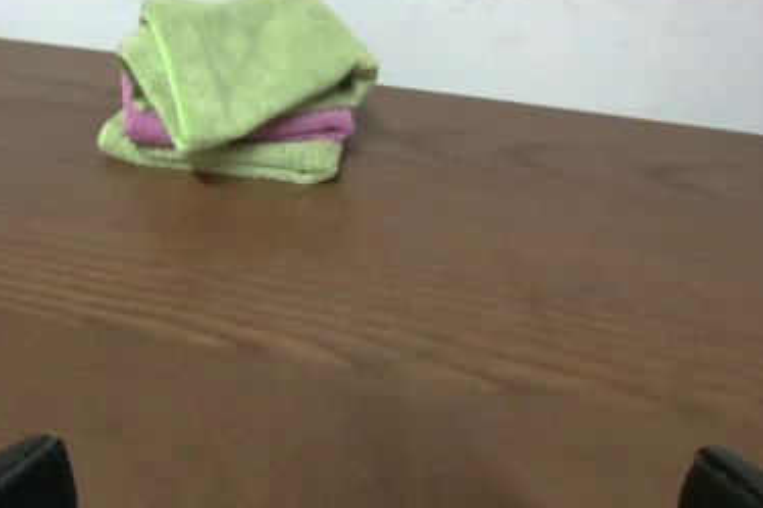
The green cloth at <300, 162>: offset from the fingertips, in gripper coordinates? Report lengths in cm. left 5.0 cm, down 8.1 cm, forward 36.6 cm
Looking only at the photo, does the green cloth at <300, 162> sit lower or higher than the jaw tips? higher
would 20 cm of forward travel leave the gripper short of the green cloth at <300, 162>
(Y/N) Y
